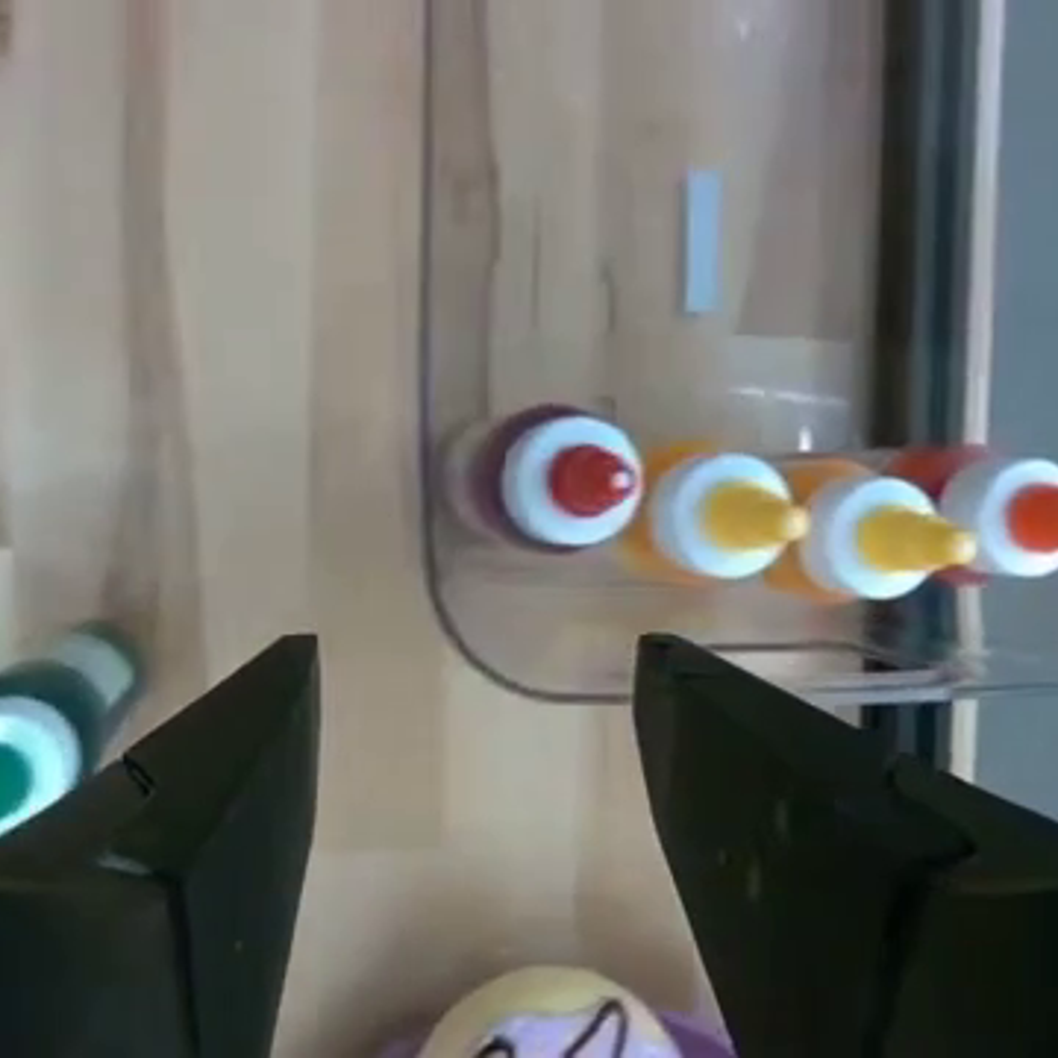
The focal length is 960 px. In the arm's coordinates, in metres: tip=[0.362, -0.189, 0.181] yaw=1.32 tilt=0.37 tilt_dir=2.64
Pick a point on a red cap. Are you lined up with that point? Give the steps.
Red cap: at (592, 474)
Where the gripper would land: (380, 587)
Gap right in the picture ≈ 0.037 m
Gap up in the picture ≈ 0.030 m
Picture right, in the arm's axes = (cos(yaw), sin(yaw)) = (cos(1.32), sin(1.32)) = (0.248, 0.969)
Picture up, in the arm's axes = (-sin(yaw), cos(yaw)) = (-0.969, 0.248)
Move = gap right * picture right + gap up * picture up = 0.037 * (0.248, 0.969) + 0.030 * (-0.969, 0.248) = (-0.020, 0.043) m
Target = tip + move = (0.362, -0.189) + (-0.020, 0.043) = (0.342, -0.146) m
Distance to move = sqrt((-0.020)^2 + 0.043^2) = 0.047 m
Lined up (within 0.02 m)? 0.047 >= 0.02, so no
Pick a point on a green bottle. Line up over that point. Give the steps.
Green bottle: at (36, 718)
Where the gripper would land: (380, 587)
Gap right in the picture ≈ -0.079 m
Gap up in the picture ≈ -0.021 m
Picture right, in the arm's axes = (cos(yaw), sin(yaw)) = (cos(1.32), sin(1.32)) = (0.248, 0.969)
Picture up, in the arm's axes = (-sin(yaw), cos(yaw)) = (-0.969, 0.248)
Move = gap right * picture right + gap up * picture up = -0.079 * (0.248, 0.969) + (-0.021) * (-0.969, 0.248) = (0.001, -0.082) m
Target = tip + move = (0.362, -0.189) + (0.001, -0.082) = (0.363, -0.271) m
Distance to move = sqrt(0.001^2 + (-0.082)^2) = 0.082 m
Lined up already (within 0.02 m)? 0.082 >= 0.02, so no
